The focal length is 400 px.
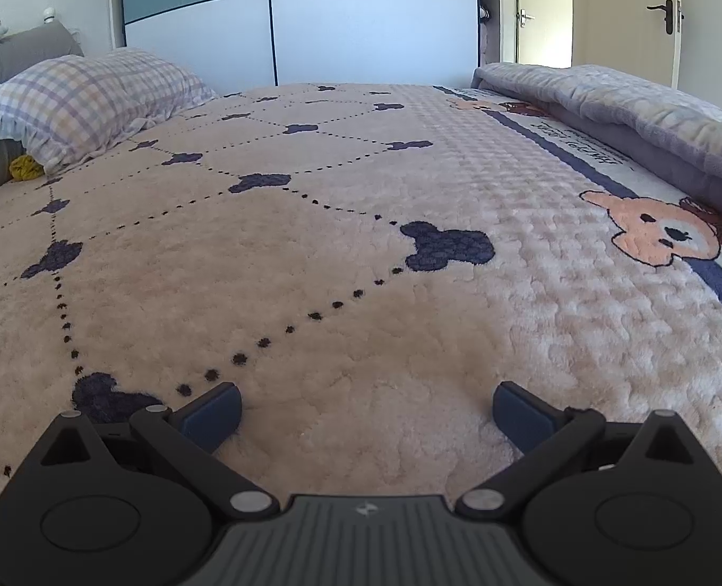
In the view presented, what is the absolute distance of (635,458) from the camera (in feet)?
0.195

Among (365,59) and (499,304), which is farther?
(365,59)

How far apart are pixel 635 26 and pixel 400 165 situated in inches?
78.25

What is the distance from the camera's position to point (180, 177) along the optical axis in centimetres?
40.1

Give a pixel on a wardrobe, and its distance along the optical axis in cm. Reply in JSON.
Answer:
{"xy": [298, 11], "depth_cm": 128.9}

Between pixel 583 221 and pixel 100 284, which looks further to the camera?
pixel 583 221

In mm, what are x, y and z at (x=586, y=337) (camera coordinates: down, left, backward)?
(21, -104, -162)

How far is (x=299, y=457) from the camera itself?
12.2cm

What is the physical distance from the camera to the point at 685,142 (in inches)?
10.55

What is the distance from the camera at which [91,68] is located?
61.6 centimetres

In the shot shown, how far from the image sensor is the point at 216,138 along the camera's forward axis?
1.882ft

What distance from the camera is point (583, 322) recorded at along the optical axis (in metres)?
0.170

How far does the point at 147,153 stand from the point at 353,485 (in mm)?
636

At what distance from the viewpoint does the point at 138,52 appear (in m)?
0.876

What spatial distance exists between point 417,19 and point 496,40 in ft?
1.145

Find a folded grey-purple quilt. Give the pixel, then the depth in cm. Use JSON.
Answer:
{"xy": [638, 112], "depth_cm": 34.3}

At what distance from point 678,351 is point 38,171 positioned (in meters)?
0.980

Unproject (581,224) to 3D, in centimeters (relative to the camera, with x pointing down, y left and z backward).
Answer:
(-5.0, -16.0, -25.2)

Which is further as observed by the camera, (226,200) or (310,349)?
(226,200)
